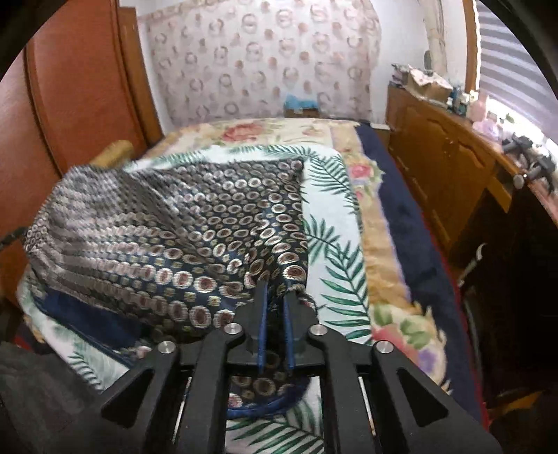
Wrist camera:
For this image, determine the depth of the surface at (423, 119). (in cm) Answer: 112.6 cm.
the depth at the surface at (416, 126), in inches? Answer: 49.0 in.
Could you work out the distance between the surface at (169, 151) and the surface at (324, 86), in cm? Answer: 154.0 cm.
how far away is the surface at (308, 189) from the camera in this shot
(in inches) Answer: 12.1 in.
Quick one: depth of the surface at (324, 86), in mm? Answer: 1683 mm.
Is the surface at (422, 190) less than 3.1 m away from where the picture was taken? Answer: Yes.
